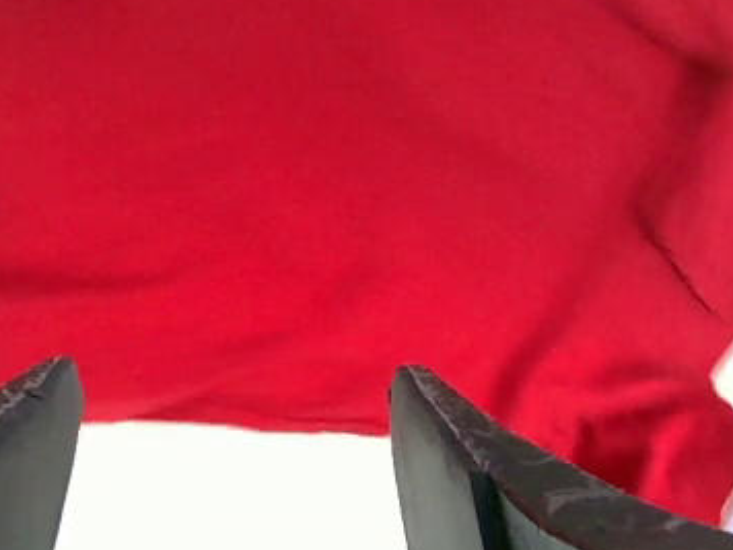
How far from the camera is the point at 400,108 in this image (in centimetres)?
31.8

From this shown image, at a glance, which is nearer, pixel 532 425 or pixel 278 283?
pixel 278 283

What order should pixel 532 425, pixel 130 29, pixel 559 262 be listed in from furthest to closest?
pixel 532 425 → pixel 559 262 → pixel 130 29

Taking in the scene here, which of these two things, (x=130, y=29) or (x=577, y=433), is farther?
(x=577, y=433)

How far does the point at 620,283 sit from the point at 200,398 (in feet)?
0.88

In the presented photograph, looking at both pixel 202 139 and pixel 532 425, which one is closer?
pixel 202 139

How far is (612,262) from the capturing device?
0.46 meters

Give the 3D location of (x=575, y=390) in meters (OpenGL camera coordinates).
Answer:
(0.121, -0.068, -0.492)

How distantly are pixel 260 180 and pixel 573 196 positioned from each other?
187 mm

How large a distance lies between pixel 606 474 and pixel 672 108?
22.9cm

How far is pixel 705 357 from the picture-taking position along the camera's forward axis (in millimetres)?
585

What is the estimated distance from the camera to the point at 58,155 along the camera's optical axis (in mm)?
233

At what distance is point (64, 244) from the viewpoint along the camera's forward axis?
24.5 cm

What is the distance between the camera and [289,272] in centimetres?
31.1

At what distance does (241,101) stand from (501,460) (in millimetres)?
197

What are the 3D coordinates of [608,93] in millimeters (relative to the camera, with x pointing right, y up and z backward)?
(112, 85, -397)

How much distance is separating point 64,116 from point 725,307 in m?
0.48

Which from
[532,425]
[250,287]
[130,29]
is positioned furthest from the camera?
[532,425]

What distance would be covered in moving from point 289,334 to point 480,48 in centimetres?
13.8

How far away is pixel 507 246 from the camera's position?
1.293 feet

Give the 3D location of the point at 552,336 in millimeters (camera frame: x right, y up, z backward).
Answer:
(99, -33, -451)

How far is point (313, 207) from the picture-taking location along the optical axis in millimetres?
308

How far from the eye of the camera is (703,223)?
1.654 ft
